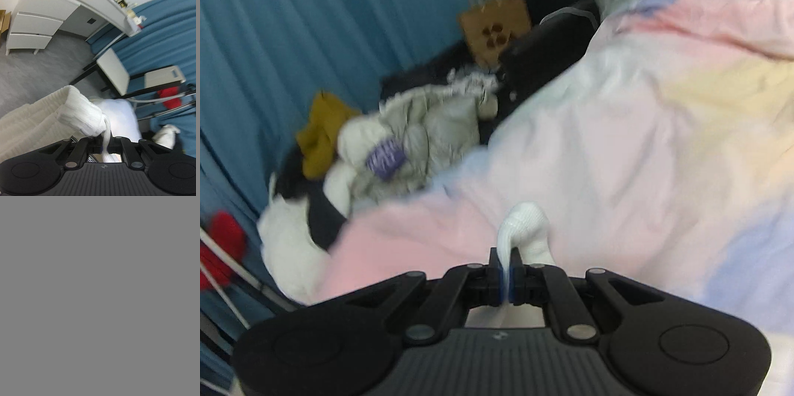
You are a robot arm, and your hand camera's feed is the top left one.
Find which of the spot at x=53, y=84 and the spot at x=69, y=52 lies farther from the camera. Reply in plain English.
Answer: Between the spot at x=53, y=84 and the spot at x=69, y=52, the one lying at greater depth is the spot at x=69, y=52.
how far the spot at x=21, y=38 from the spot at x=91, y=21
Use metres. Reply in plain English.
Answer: A straight line from the spot at x=21, y=38 to the spot at x=91, y=21 would be 1.03 m long.
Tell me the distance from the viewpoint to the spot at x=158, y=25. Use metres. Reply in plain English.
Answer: Looking through the camera, the spot at x=158, y=25 is about 1.10 m away.
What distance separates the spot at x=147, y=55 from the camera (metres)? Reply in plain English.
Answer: The camera sees the spot at x=147, y=55 at a depth of 1.27 m.
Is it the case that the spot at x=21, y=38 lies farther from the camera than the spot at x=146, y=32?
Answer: no
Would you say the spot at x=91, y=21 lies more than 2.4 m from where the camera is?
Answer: no
